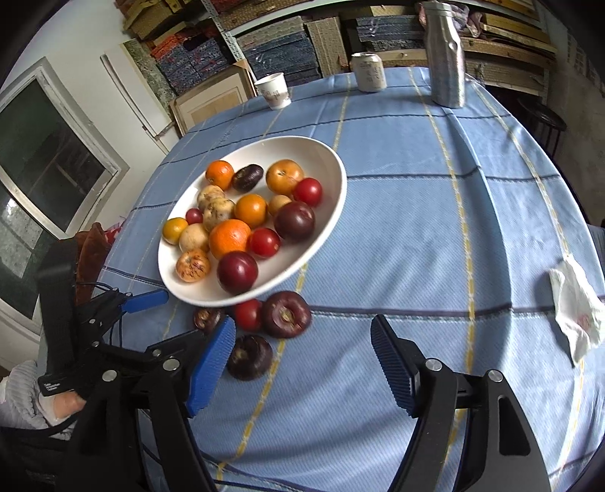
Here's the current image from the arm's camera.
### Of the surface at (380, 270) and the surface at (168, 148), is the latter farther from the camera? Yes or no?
yes

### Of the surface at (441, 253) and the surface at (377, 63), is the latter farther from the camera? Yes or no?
yes

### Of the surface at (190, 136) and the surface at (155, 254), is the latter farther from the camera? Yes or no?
no

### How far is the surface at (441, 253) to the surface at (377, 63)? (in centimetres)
Just about 42 centimeters.

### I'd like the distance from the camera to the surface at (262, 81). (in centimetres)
Roughly 44 centimeters from the viewpoint.

